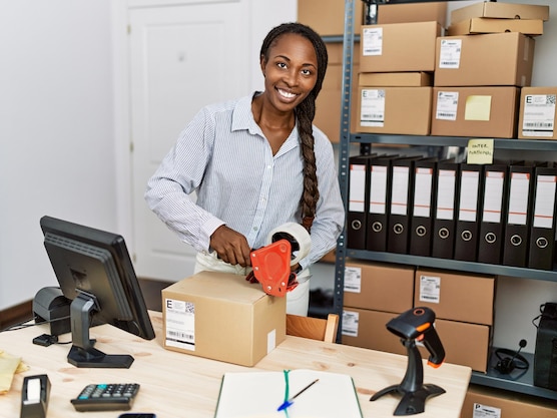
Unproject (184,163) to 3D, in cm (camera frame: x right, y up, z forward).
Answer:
(-27, 13, 162)

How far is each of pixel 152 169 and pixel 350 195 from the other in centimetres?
222

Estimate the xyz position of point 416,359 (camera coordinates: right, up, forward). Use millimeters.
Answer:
(287, -313, 1186)

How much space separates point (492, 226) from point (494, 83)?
1.73ft

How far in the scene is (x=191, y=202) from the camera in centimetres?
153

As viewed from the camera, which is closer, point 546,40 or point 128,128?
point 546,40

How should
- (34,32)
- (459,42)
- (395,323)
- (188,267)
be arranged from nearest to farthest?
1. (395,323)
2. (459,42)
3. (34,32)
4. (188,267)

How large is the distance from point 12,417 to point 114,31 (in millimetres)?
3532

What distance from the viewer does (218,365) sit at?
1324 millimetres

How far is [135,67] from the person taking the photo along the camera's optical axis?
4096mm

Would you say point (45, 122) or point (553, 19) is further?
point (45, 122)

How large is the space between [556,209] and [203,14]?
105 inches

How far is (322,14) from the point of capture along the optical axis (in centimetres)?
285

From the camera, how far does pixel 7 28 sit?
3.22 metres

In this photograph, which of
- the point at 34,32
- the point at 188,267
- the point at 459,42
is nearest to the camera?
the point at 459,42

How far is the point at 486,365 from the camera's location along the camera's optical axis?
223cm

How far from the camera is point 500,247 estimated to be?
217 centimetres

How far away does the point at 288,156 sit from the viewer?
169 centimetres

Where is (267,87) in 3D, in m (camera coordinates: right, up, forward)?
(-0.03, 0.34, 1.60)

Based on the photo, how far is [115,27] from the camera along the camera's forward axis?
13.5 ft

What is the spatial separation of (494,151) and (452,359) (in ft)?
3.03

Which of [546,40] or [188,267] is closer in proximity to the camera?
[546,40]

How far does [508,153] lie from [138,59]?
2.69 meters
